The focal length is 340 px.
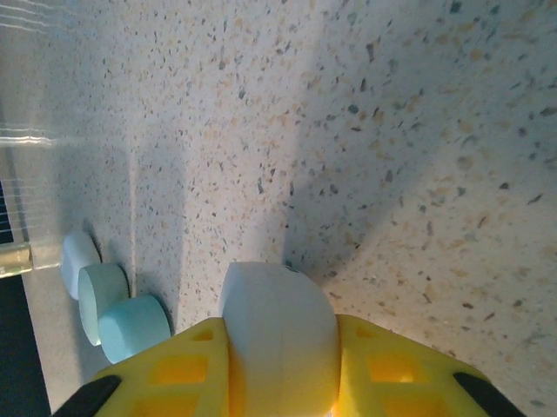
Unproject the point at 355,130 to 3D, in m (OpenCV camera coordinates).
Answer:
(0.022, -0.024, 0.099)

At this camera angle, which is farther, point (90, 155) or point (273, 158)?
point (90, 155)

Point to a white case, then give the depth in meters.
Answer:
(274, 300), 0.079 meters

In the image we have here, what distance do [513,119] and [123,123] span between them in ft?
0.68

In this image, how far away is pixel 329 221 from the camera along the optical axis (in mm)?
110

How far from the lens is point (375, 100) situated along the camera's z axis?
93mm

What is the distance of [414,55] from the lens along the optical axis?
8.4 centimetres

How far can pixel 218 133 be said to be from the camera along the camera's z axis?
0.474ft

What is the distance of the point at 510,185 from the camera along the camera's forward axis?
0.07 metres

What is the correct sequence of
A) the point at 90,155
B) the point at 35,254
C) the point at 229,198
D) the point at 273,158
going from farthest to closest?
the point at 35,254 > the point at 90,155 > the point at 229,198 > the point at 273,158

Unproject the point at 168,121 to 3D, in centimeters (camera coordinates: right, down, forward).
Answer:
(-5.7, -4.6, 17.3)

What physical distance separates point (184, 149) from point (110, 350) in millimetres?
134

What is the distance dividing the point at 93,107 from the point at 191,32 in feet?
0.45

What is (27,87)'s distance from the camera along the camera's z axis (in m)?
0.39

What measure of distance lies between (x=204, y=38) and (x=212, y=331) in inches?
4.72

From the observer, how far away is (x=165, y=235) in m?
0.19

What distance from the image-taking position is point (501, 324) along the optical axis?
0.08m

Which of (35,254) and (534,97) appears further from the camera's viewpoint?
(35,254)
